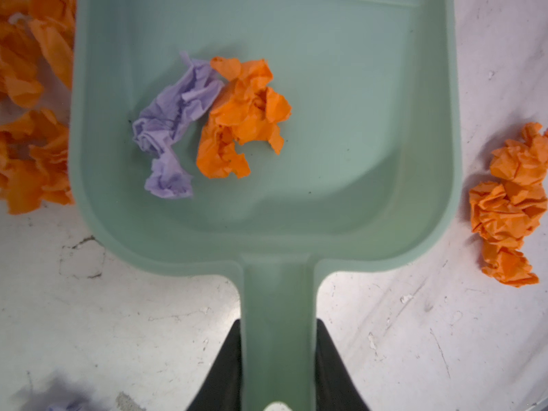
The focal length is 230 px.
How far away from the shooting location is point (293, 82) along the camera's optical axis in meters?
0.106

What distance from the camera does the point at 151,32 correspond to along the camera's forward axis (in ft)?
0.318

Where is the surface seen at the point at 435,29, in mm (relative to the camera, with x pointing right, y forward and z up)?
(70, 97, 71)

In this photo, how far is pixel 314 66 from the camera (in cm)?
10.6

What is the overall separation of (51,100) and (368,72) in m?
0.140

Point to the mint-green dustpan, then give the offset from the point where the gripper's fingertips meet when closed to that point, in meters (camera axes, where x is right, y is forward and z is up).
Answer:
[348, 142], offset (0.034, 0.015, 0.078)

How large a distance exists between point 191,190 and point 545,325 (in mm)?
251

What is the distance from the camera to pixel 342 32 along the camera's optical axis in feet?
0.346

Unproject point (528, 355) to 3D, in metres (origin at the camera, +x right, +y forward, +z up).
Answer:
(0.183, 0.163, -0.100)

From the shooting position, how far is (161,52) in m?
0.098

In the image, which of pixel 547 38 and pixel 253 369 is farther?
pixel 547 38

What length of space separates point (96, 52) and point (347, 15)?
0.105 metres

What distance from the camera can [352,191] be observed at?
4.39 inches

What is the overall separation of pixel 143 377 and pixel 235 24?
6.95 inches

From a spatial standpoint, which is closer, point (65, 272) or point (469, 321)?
point (65, 272)

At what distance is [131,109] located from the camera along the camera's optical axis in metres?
0.099

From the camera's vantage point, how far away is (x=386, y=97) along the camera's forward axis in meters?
0.109

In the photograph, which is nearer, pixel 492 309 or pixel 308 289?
pixel 308 289
